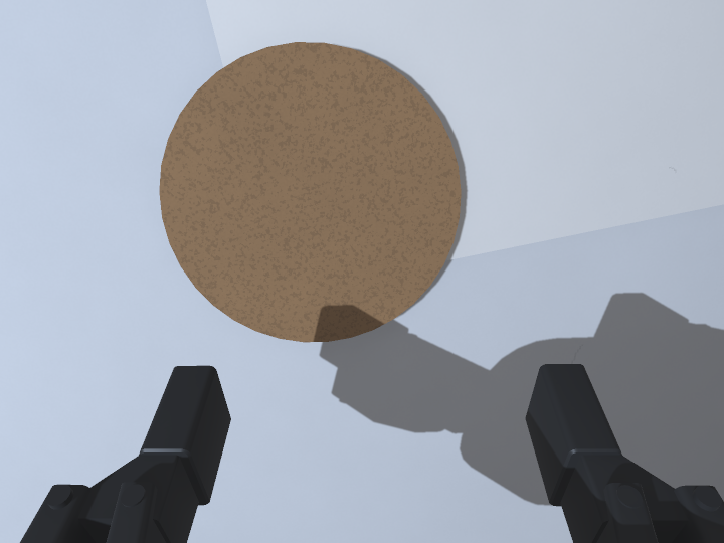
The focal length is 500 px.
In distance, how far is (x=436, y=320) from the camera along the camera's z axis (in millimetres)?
190

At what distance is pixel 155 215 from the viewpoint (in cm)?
17.4

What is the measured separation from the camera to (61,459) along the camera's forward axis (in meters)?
0.20

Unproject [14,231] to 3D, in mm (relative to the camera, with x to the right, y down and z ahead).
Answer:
(-119, -14, 173)

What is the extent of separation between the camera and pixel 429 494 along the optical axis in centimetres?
21.3

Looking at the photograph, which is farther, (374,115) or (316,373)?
(316,373)

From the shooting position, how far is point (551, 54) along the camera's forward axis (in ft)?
0.54

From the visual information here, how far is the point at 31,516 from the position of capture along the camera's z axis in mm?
206

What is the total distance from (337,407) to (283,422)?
2.2 cm

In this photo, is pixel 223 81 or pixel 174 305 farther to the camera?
pixel 174 305

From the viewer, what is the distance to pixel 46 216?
6.77 inches

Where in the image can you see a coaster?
(310, 192)

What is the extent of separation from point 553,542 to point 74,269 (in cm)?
22.6

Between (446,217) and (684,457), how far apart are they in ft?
0.49

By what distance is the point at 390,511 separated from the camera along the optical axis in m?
0.21

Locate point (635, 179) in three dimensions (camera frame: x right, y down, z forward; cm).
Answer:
(9.6, -3.2, 17.8)

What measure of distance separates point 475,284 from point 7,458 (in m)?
0.19
